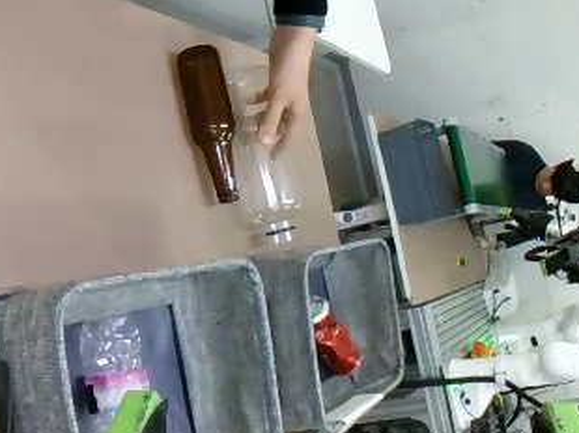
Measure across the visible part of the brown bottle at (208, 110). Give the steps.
Actual size ≈ 19.7 cm
Opposite edges: (195, 48), (229, 203)
Size in pixels = sqrt((229 - 195)^2 + (203 - 48)^2) = 159 px
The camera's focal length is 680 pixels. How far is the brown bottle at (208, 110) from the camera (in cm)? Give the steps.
Distance from the camera = focal length * actual size / size in pixels = 680 * 19.7 / 159 = 84.3 cm
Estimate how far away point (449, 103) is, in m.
3.734
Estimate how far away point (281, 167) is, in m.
1.027
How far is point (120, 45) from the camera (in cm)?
72.7
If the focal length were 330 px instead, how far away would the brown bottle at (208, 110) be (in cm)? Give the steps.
Distance from the camera = focal length * actual size / size in pixels = 330 * 19.7 / 159 = 40.9 cm
